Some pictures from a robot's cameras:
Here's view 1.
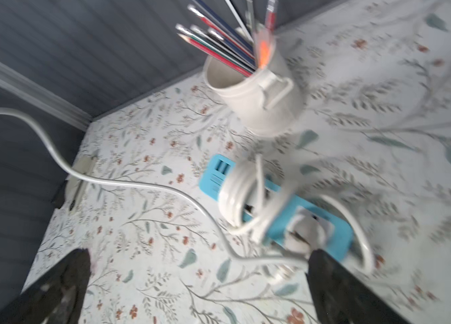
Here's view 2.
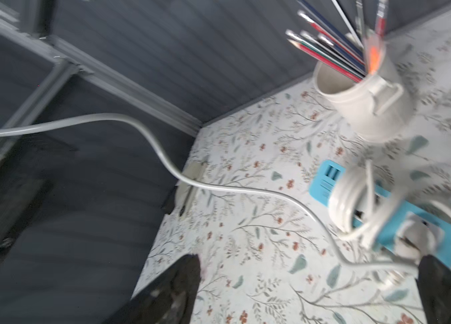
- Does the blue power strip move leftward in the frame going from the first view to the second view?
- No
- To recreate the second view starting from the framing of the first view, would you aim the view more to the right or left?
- Left
